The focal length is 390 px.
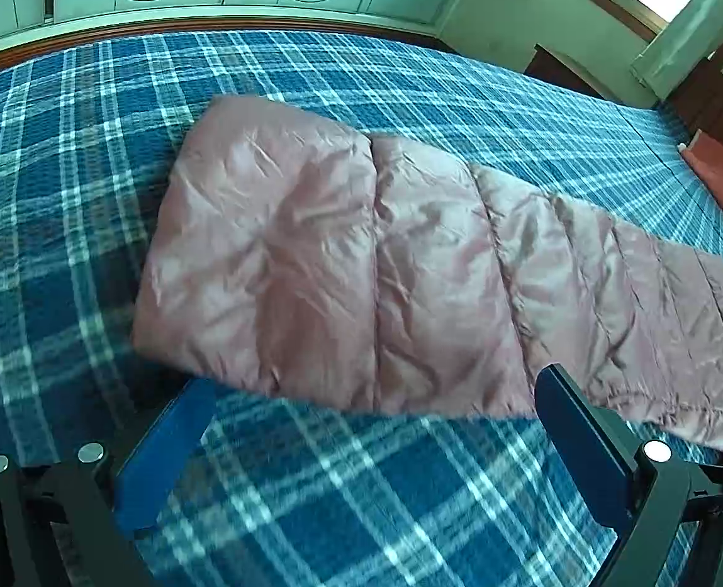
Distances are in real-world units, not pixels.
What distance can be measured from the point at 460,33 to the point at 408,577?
8.148ft

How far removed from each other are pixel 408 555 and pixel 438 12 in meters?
2.542

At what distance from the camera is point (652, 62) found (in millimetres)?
1052

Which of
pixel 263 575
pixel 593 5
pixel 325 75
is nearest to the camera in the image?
pixel 263 575

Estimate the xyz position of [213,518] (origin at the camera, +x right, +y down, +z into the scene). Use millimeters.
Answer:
(-47, 73, 103)

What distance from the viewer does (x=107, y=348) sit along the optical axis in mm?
119

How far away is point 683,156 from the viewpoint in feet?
2.909

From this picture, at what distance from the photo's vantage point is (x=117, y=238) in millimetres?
143

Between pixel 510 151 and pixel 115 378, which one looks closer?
pixel 115 378

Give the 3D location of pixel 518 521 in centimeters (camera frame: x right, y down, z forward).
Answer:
(6.5, 9.8, 13.5)

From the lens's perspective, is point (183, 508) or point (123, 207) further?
point (123, 207)

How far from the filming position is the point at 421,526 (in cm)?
12.4

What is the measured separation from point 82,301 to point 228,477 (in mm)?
86

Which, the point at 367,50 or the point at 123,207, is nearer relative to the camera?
the point at 123,207

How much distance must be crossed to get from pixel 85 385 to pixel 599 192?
43.0 centimetres

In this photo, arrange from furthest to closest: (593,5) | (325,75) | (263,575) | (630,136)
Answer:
(593,5) → (630,136) → (325,75) → (263,575)

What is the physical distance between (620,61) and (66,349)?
2080 millimetres

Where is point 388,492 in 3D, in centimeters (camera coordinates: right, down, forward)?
(0.9, 7.2, 12.8)

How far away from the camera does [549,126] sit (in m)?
0.382

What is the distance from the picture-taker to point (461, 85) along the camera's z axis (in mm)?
350

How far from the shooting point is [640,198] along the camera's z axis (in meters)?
0.397

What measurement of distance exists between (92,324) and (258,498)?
87 mm

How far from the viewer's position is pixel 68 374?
10.8cm
